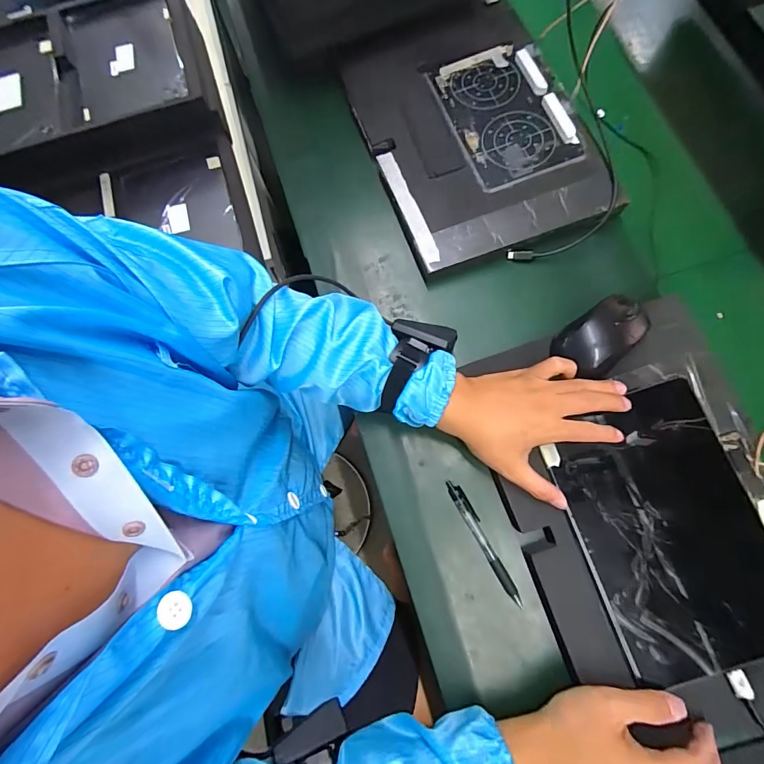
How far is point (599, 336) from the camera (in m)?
0.414
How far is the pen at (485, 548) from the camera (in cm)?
42.4
